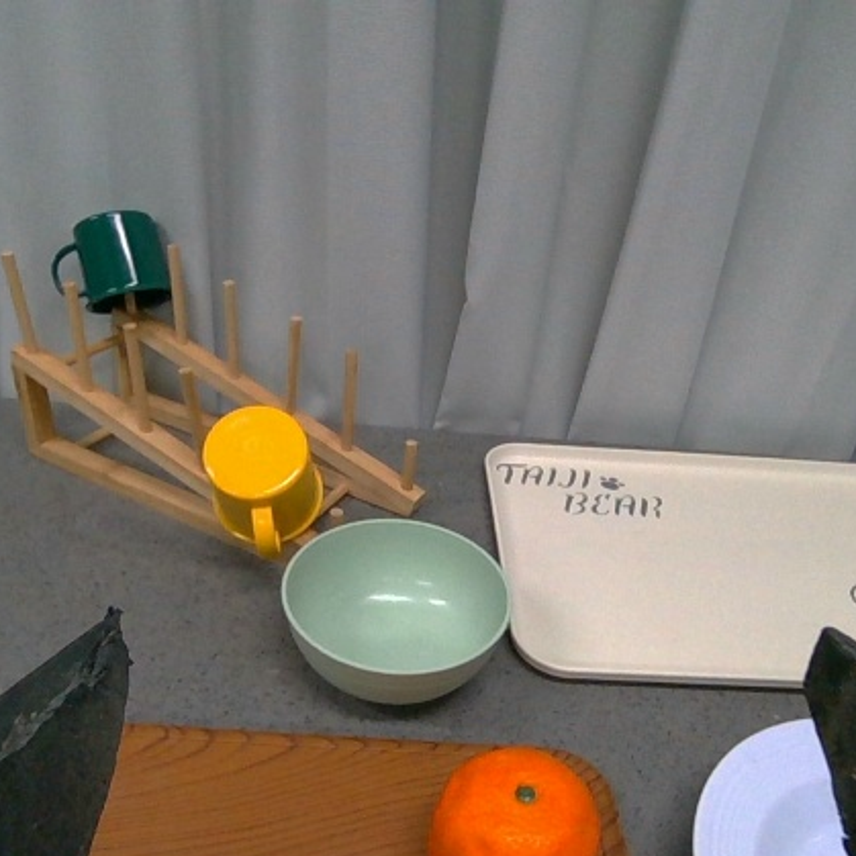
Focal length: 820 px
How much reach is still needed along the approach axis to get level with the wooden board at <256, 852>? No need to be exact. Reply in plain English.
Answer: Estimated 17cm.
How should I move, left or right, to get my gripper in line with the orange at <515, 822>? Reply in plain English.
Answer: Right, no doubt.
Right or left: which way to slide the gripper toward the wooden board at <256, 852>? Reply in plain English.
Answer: I'd say left.
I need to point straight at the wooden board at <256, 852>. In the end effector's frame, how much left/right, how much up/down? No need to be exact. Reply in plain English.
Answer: You'd move 7cm left and 27cm down.
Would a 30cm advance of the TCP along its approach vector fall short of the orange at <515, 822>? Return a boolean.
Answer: False
